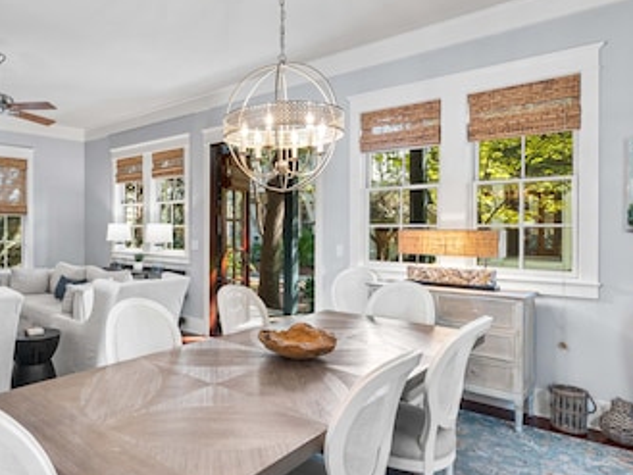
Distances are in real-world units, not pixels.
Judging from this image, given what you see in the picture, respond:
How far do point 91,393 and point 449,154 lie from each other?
3.27 m

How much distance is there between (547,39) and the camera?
12.2 feet

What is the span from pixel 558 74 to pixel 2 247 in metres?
6.53

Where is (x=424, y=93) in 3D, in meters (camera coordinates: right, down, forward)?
(0.78, -1.16, 4.14)

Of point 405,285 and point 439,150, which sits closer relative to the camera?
point 405,285

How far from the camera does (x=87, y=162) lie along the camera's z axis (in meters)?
6.90

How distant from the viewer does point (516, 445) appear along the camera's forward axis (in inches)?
130

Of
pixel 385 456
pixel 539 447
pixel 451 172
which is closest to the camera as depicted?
pixel 385 456

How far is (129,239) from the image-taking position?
6.14 meters

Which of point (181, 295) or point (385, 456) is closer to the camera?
point (385, 456)

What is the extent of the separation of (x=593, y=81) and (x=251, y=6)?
2.28m

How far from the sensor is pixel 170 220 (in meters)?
6.00

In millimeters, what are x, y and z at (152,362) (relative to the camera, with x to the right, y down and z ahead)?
(-732, 553, 2002)

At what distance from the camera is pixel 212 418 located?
58.6 inches

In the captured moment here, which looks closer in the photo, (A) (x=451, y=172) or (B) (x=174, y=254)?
(A) (x=451, y=172)

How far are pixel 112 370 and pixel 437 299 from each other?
97.0 inches

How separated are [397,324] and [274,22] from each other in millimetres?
2389

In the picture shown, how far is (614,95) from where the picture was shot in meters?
3.55

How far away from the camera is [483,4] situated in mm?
3755

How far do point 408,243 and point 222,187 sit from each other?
2.59m

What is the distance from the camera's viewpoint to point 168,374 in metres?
1.87

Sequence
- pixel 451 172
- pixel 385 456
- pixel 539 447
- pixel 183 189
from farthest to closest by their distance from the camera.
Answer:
pixel 183 189 > pixel 451 172 > pixel 539 447 > pixel 385 456

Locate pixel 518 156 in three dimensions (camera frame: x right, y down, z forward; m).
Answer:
(1.36, -0.59, 3.91)
